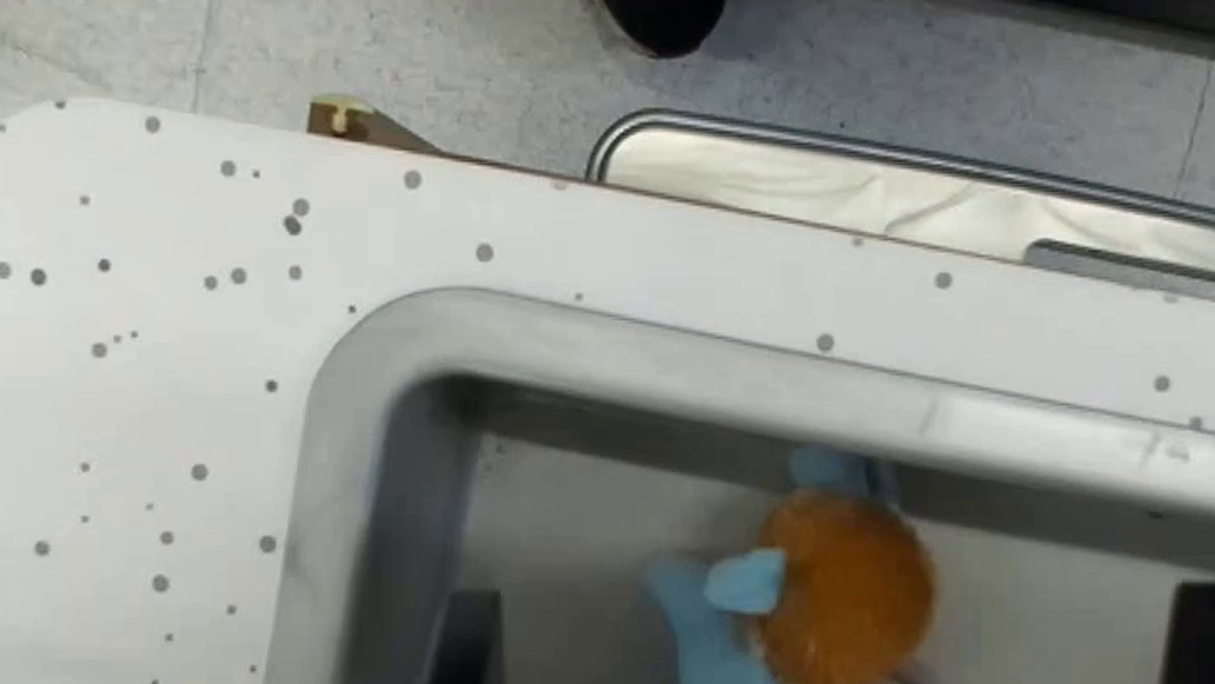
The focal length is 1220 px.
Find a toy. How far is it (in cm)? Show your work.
Location: (801, 616)
Opposite edges: (668, 623), (904, 663)
Size in the image = sqrt((904 - 668)**2 + (663 - 623)**2) = 239 px
Actual size ~ 5.4 cm
Depth = focal length * actual size / size in the image = 1220 * 5.4 / 239 = 27.6 cm
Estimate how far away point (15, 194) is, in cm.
21.5
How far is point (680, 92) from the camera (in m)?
0.76
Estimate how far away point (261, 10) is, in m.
0.76
